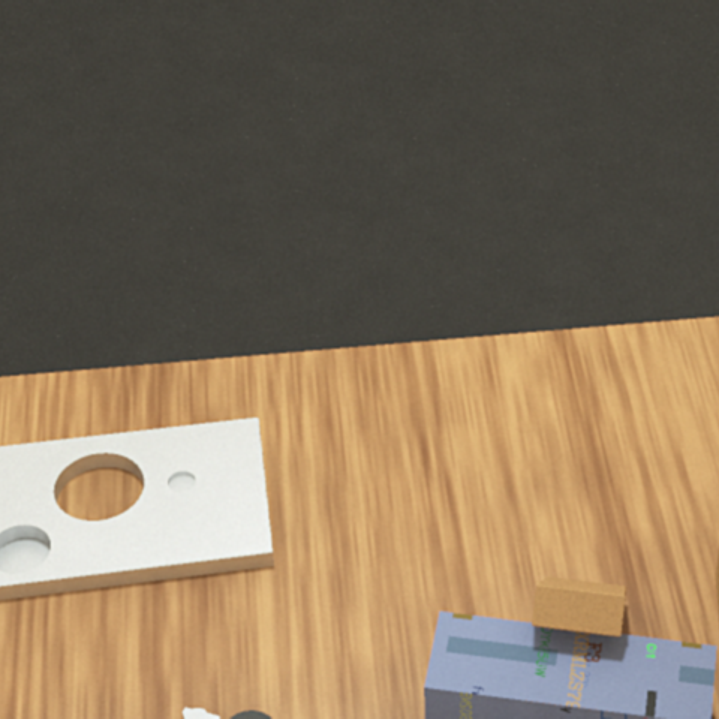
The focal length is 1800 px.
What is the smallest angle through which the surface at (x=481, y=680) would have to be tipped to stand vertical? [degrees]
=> 90 deg
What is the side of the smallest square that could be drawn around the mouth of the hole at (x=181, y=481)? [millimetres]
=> 15mm
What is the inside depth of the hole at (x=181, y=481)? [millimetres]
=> 3mm
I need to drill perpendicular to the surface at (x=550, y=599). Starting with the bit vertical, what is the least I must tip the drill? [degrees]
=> 40 deg
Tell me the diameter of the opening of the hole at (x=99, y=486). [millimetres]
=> 47mm
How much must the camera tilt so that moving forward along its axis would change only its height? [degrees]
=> 44 deg
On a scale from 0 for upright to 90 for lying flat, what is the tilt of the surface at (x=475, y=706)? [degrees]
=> 0 deg
